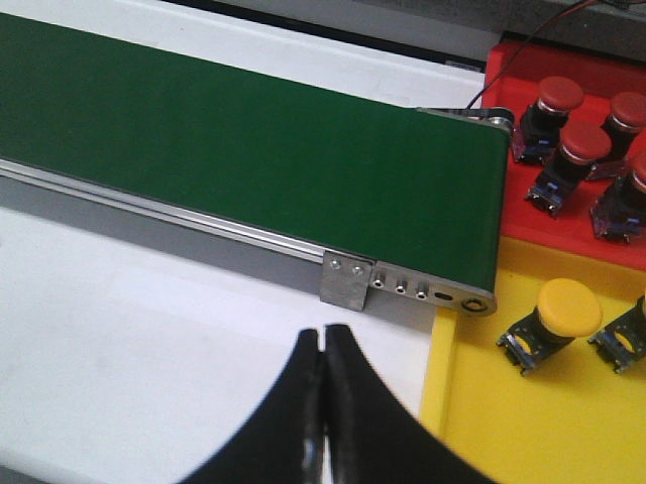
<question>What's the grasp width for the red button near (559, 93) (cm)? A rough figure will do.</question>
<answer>3 centimetres</answer>
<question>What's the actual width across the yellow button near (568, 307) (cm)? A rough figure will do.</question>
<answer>4 centimetres</answer>
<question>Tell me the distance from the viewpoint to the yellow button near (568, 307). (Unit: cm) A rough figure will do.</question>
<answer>30 centimetres</answer>
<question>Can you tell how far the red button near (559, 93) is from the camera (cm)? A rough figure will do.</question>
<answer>41 centimetres</answer>
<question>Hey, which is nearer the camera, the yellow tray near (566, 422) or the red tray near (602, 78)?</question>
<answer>the yellow tray</answer>
